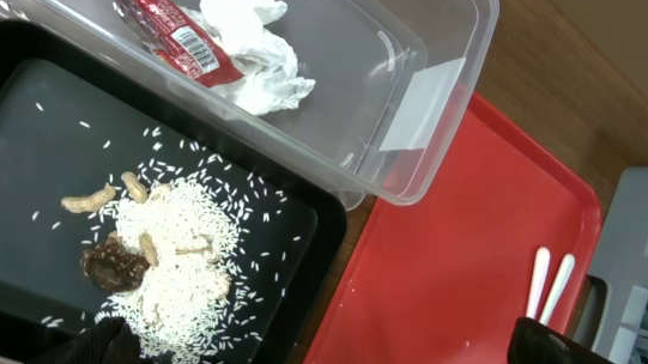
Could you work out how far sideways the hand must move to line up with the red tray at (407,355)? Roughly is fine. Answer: 83 mm right or so.
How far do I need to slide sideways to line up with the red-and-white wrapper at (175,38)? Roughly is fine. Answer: 95 mm left to line up with the red-and-white wrapper at (175,38).
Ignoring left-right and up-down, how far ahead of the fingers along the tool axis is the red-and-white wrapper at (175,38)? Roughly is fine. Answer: Still 196 mm.
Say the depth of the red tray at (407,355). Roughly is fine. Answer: Roughly 385 mm.
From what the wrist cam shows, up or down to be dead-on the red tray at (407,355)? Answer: Nudge it down.
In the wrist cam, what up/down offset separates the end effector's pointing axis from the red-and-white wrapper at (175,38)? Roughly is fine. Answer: That's 56 mm up, gripper frame.
